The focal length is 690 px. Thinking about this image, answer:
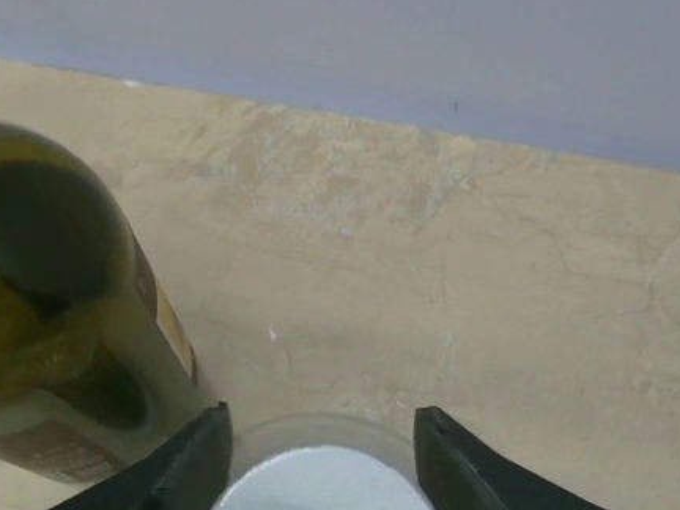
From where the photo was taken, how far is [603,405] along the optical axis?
1.111 ft

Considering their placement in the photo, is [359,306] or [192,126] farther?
[192,126]

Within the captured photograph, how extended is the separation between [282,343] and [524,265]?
13.7 centimetres

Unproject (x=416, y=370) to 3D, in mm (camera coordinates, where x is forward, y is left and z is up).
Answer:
(343, -38, -58)

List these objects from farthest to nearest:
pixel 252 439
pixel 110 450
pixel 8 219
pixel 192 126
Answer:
pixel 192 126, pixel 252 439, pixel 110 450, pixel 8 219

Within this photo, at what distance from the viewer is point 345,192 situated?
0.387 m

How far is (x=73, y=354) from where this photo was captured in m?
0.158

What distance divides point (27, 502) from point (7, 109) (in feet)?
0.754

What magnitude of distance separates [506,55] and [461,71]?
0.026m

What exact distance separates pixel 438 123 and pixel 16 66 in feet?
0.862

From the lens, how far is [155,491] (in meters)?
0.089

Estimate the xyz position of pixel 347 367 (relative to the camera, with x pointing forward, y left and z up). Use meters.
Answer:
(0.342, -0.003, -0.056)

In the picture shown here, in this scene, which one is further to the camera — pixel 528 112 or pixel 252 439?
pixel 528 112

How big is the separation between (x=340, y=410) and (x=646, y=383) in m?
0.155

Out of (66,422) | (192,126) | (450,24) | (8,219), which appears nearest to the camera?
(8,219)

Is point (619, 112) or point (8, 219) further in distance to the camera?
point (619, 112)

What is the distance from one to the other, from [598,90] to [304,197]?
0.171 metres

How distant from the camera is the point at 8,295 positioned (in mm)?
139

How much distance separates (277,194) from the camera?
38.5cm

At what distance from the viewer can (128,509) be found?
8.3 centimetres

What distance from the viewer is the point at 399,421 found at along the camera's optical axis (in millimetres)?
331

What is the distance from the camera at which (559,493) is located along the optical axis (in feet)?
0.298

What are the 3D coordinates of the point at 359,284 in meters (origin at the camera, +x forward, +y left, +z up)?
(0.362, -0.010, -0.015)
